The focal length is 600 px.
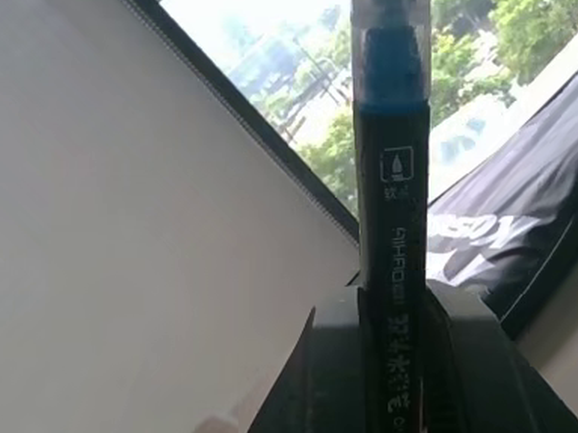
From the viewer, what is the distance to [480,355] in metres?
0.07

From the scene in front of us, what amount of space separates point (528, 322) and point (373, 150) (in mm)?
266

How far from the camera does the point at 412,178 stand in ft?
0.26

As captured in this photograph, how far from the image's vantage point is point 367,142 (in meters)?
0.08

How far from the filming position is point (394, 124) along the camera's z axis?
0.259 ft

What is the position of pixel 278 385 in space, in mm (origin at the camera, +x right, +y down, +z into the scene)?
(-1, 22, 76)

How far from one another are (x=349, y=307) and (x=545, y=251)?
26.8 cm

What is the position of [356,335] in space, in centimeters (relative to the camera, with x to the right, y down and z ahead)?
(0.9, 1.7, 8.1)

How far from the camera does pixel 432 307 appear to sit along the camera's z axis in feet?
0.28

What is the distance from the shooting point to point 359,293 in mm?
91

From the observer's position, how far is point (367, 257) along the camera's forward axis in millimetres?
85

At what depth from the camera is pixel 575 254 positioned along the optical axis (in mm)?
321

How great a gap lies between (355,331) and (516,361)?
0.87 inches

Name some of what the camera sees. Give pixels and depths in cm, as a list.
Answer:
- blue cap (393,68): 7.8 cm
